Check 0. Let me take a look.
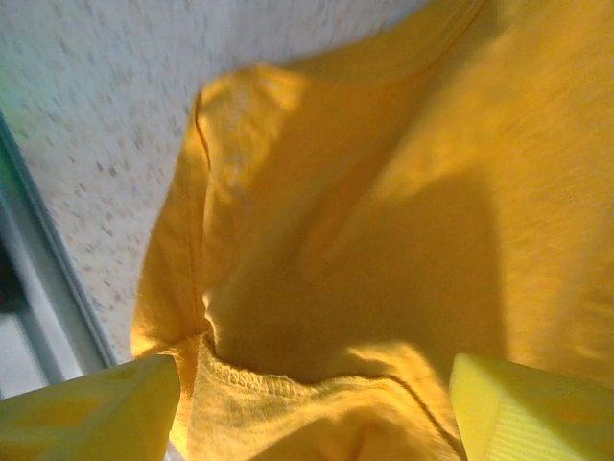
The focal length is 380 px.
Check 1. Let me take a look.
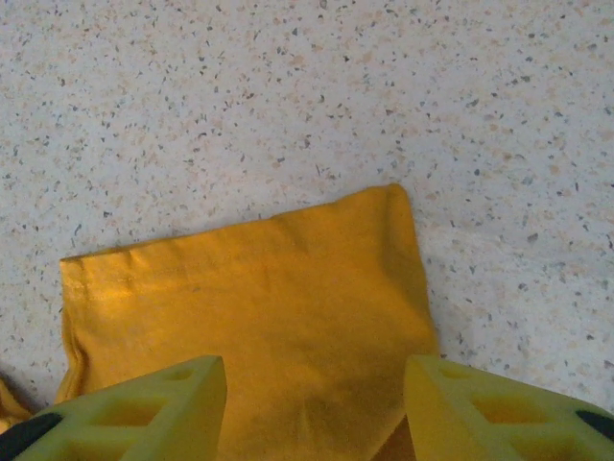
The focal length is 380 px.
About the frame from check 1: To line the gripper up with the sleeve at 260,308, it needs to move 2 cm to the left.
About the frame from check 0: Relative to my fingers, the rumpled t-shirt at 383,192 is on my right.
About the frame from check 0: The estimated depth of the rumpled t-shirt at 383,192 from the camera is 17 cm.
